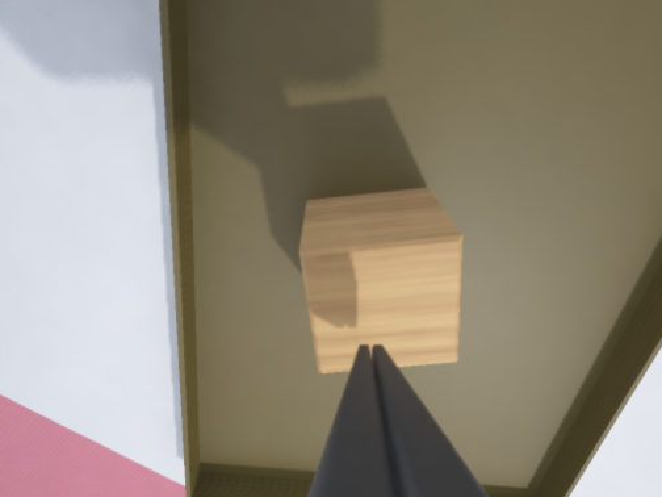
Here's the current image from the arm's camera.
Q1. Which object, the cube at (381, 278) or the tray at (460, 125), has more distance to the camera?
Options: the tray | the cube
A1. the tray

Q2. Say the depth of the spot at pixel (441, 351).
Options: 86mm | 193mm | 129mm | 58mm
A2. 129mm

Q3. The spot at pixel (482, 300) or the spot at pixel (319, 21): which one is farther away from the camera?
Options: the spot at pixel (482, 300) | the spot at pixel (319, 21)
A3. the spot at pixel (482, 300)

